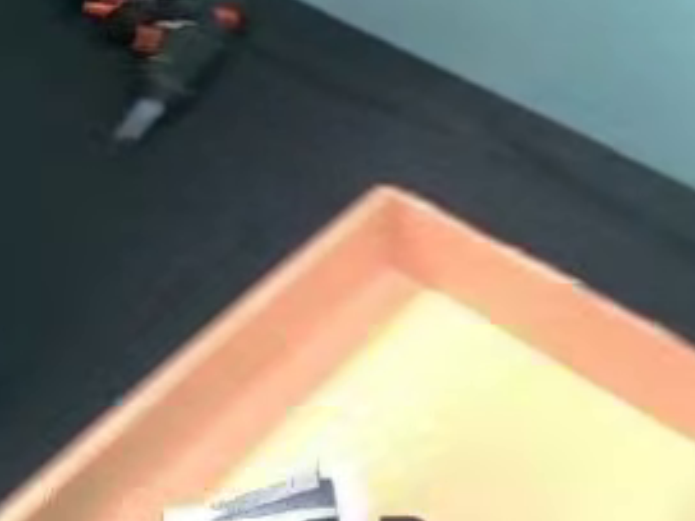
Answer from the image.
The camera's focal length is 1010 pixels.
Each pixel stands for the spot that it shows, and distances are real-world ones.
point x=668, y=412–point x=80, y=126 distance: 0.294 m
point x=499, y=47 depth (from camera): 0.863 m
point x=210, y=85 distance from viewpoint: 0.511 m
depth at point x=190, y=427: 0.357 m
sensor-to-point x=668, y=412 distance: 0.381 m
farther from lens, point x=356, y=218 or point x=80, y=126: point x=80, y=126
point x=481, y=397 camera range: 0.387 m
